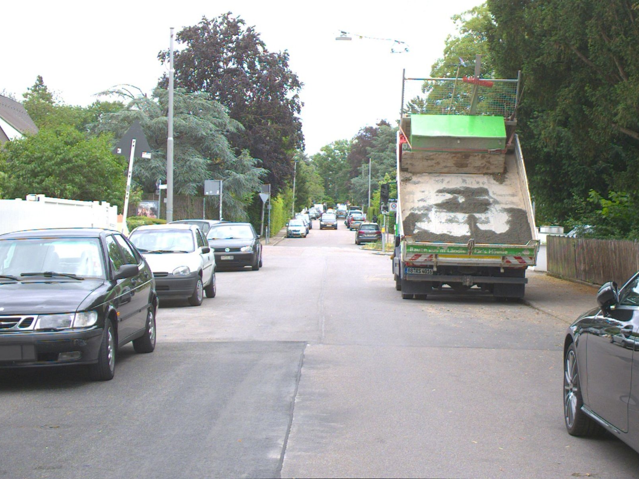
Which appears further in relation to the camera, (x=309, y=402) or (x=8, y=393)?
(x=8, y=393)

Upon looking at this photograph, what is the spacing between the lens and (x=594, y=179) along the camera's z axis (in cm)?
3224

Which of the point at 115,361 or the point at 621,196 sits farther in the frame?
the point at 621,196

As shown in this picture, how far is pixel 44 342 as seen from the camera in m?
12.0

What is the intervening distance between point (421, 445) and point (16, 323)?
4.40 metres

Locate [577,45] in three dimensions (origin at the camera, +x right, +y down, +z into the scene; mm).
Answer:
(4903, -3656, 25905)

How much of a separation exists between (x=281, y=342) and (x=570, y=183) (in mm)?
18360

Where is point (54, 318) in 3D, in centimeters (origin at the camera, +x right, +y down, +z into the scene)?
(-235, 70, 1221)

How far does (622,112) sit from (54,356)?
1559 cm

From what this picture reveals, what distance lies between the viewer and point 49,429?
10.2 meters

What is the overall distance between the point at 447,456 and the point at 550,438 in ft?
3.93

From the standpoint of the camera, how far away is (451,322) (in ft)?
67.1

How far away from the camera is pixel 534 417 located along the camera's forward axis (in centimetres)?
1095

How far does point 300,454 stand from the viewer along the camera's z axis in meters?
9.10

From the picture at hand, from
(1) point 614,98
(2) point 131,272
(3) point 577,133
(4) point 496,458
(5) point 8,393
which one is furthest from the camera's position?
(3) point 577,133

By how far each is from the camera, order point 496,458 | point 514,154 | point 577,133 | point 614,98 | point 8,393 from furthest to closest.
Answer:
1. point 577,133
2. point 514,154
3. point 614,98
4. point 8,393
5. point 496,458

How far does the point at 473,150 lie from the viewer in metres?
26.9

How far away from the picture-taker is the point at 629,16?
24.1m

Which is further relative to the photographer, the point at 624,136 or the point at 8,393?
the point at 624,136

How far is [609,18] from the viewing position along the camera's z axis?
25532 millimetres

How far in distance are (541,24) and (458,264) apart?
5.61 meters

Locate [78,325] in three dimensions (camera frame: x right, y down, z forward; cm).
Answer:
(-217, 77, 1237)

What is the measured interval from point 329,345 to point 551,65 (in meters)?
13.7
